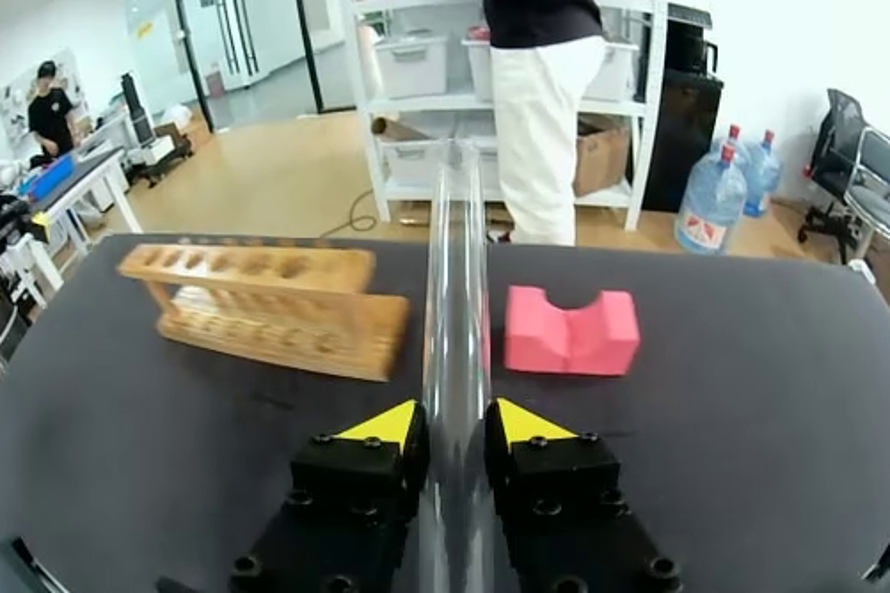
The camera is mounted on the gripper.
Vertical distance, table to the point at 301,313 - 2.5cm
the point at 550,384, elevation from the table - 0.0cm
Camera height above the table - 21.2cm
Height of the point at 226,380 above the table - 0.0cm
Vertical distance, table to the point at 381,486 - 13.5cm
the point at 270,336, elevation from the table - 1.5cm
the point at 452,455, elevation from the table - 10.8cm
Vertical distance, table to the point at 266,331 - 1.6cm
